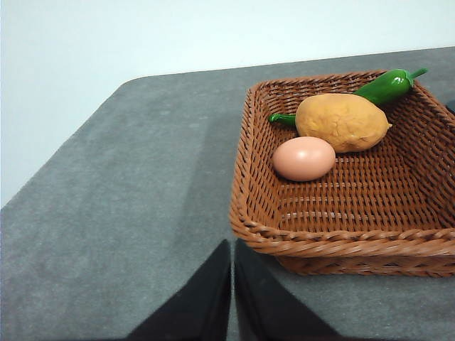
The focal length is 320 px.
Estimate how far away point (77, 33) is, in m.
0.67
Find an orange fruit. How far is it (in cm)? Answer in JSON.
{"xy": [341, 123], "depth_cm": 31.8}
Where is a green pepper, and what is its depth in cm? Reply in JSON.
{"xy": [384, 87], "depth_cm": 35.8}
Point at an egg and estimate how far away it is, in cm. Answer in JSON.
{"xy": [305, 158], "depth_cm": 29.6}
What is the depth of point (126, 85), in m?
0.70
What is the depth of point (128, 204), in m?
0.34
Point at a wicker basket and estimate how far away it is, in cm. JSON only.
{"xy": [256, 214], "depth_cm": 24.0}
